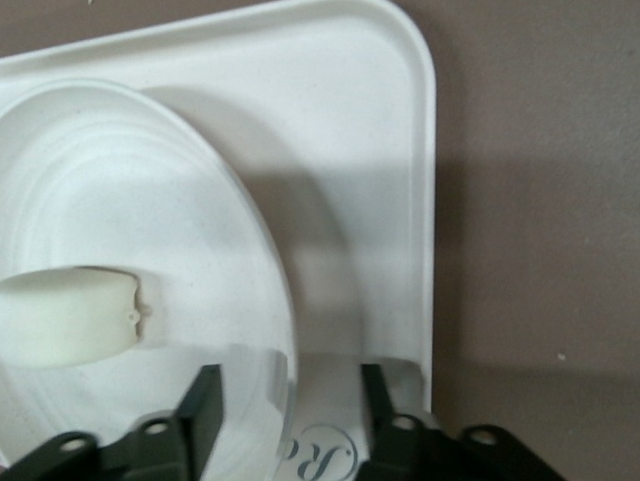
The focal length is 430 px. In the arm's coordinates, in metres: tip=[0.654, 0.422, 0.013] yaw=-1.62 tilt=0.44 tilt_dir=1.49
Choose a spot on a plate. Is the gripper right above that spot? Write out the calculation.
Plate: pixel (86, 175)
Going straight down, the gripper lands at: (290, 385)
Gap right in the image ≈ -0.102 m
Gap up in the image ≈ 0.081 m
Image right, in the arm's axes = (cos(yaw), sin(yaw)) = (cos(-1.62), sin(-1.62)) = (-0.049, -0.999)
Image up, in the arm's axes = (-sin(yaw), cos(yaw)) = (0.999, -0.049)
Move = gap right × image right + gap up × image up = -0.102 × (-0.049, -0.999) + 0.081 × (0.999, -0.049) = (0.086, 0.098) m
New position = tip + move = (0.654, 0.422) + (0.086, 0.098) = (0.740, 0.520) m
Distance to move = √(0.086² + 0.098²) = 0.130 m
Lined up (within 0.02 m)? 0.130 ≥ 0.02, so no
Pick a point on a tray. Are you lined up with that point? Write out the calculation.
Tray: pixel (309, 88)
Going straight down, the gripper lands at: (290, 385)
Gap right in the image ≈ 0.008 m
Gap up in the image ≈ 0.110 m
Image right, in the arm's axes = (cos(yaw), sin(yaw)) = (cos(-1.62), sin(-1.62)) = (-0.049, -0.999)
Image up, in the arm's axes = (-sin(yaw), cos(yaw)) = (0.999, -0.049)
Move = gap right × image right + gap up × image up = 0.008 × (-0.049, -0.999) + 0.110 × (0.999, -0.049) = (0.109, -0.013) m
New position = tip + move = (0.654, 0.422) + (0.109, -0.013) = (0.763, 0.409) m
Distance to move = √(0.109² + (-0.013)²) = 0.110 m
Lined up (within 0.02 m)? 0.110 ≥ 0.02, so no
